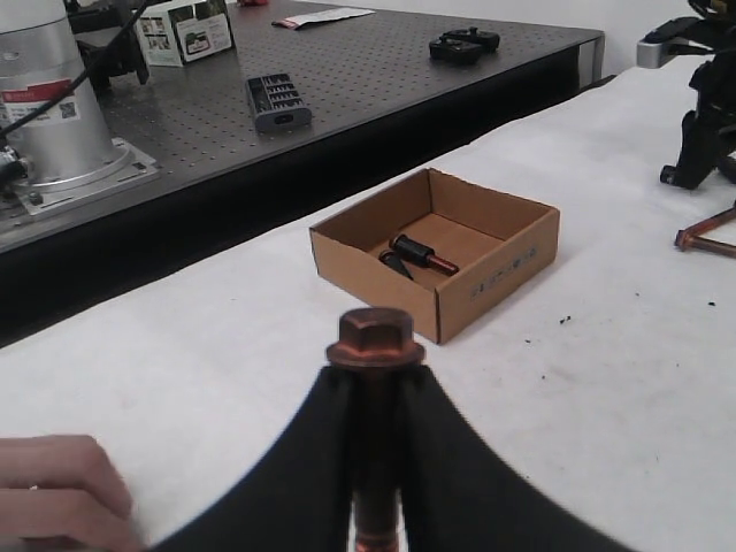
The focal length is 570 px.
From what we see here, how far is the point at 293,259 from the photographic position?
0.541 m

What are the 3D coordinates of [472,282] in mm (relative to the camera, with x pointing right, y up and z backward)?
(77, -23, -422)

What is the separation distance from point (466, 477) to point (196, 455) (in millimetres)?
322

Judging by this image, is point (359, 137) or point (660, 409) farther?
point (359, 137)

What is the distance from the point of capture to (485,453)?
82 millimetres

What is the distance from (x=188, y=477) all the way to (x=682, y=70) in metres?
0.896

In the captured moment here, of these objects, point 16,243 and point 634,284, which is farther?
point 16,243

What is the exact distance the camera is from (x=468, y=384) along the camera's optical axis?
1.253 ft

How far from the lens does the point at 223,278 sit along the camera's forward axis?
1.721 ft

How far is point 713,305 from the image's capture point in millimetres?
423

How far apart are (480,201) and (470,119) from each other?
1.039ft

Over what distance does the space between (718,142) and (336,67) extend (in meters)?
0.589

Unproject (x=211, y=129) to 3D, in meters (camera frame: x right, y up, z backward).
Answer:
(-0.199, 0.154, -0.720)

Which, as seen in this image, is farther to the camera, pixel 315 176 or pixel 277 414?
pixel 315 176

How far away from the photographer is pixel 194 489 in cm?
33.6

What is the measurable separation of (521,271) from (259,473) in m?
0.406

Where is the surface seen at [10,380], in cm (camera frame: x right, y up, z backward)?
(-27.3, -9.8, -43.7)

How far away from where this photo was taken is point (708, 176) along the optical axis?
1.949 ft

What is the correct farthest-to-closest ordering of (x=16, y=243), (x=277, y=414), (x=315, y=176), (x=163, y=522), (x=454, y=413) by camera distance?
(x=315, y=176), (x=16, y=243), (x=277, y=414), (x=163, y=522), (x=454, y=413)

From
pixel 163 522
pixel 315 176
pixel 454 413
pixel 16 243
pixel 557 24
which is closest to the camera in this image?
pixel 454 413

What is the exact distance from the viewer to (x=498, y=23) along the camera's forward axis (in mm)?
1077

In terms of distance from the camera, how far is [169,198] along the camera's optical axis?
0.569 meters

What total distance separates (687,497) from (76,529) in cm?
29.7
